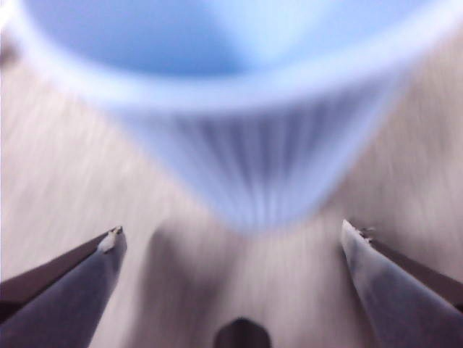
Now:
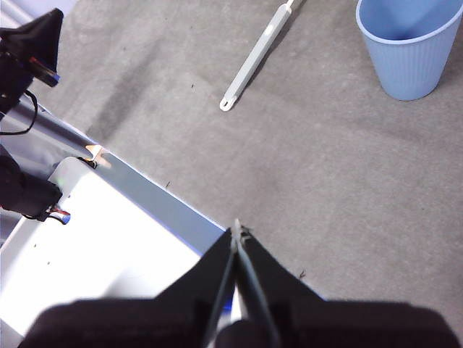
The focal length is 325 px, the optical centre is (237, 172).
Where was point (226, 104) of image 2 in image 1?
out of view
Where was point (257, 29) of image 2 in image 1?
out of view
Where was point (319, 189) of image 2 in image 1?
out of view
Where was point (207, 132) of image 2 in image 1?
out of view
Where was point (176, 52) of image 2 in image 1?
out of view
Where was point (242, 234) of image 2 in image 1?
on the gripper
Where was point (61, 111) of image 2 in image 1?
out of view
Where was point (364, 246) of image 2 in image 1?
out of view
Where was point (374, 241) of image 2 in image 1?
out of view
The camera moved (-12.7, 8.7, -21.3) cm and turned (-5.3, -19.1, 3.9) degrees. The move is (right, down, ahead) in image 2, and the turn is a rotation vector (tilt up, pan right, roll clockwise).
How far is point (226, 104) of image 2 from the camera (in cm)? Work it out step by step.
In image 1: out of view, so can't triangulate
Estimated depth ~ 45.5 cm
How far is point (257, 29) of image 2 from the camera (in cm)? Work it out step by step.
In image 1: out of view, so can't triangulate
Estimated depth ~ 47.8 cm
